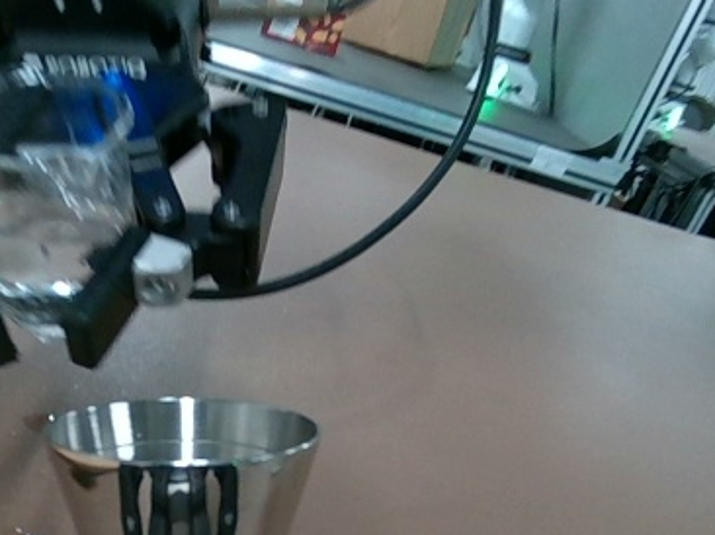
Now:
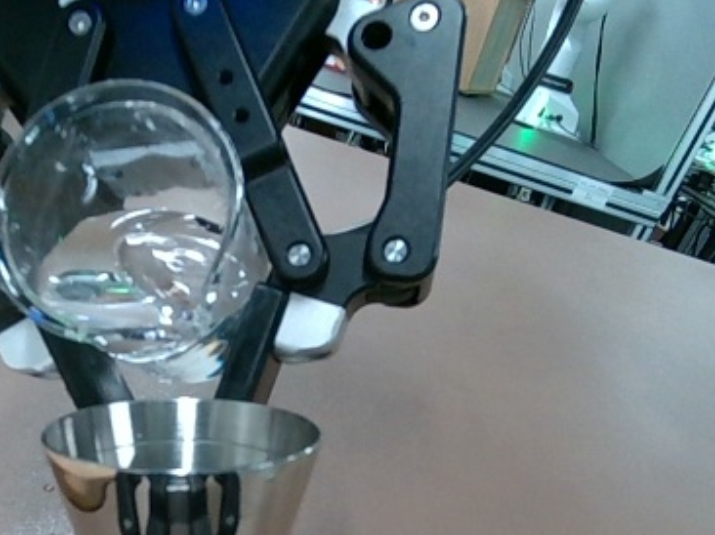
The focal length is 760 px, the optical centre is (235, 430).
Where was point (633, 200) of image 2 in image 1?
[591, 167]
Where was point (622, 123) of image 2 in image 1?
[579, 93]
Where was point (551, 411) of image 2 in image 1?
[509, 360]
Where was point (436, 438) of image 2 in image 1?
[396, 385]
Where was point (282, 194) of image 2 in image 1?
moved
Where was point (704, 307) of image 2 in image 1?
[658, 265]
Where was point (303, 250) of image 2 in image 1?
moved
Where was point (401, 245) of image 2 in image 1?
moved
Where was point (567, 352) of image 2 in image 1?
[525, 307]
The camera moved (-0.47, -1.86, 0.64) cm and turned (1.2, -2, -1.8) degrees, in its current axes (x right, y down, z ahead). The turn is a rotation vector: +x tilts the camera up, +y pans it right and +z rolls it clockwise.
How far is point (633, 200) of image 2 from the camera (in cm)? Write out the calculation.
Same point in image 1: (591, 167)
Lens distortion: small
With the camera's turn undone = (591, 167) rotated by (-1.2, 2, 1.8) degrees = (629, 192)
Shift in y = 192 - 200 = -8 px, too small to triangulate
Depth: about 171.4 cm
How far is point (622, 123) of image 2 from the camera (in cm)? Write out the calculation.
Same point in image 1: (579, 93)
Lens distortion: small
With the camera's turn undone = (579, 93) rotated by (-1.2, 2, 1.8) degrees = (619, 118)
Shift in y = 118 - 123 = -5 px, too small to triangulate
Depth: about 207.2 cm
